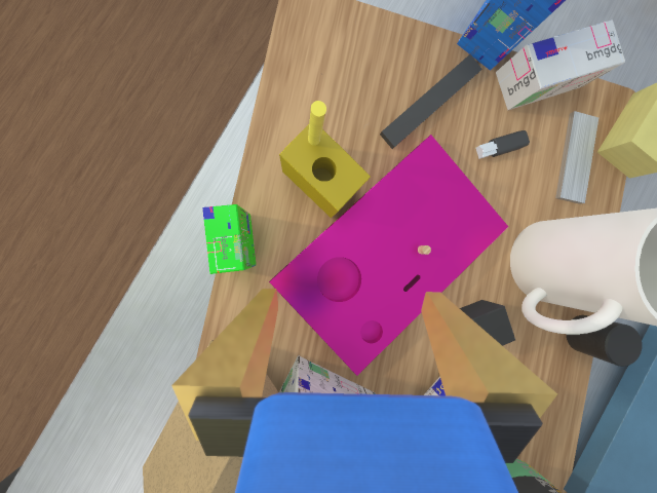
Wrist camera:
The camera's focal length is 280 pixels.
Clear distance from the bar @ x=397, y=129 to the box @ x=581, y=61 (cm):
2 cm
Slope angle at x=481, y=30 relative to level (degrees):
90 deg
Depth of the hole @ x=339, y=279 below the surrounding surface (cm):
1 cm
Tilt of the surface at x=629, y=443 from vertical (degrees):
90 deg
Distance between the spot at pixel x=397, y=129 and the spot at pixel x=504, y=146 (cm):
10 cm
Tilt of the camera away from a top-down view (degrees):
6 deg
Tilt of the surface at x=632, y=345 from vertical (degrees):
90 deg
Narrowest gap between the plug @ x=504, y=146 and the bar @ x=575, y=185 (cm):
5 cm
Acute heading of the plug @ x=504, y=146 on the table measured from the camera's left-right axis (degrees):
18 deg
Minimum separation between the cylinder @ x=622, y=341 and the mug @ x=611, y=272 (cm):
2 cm
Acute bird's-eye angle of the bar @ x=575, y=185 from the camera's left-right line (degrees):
79 deg
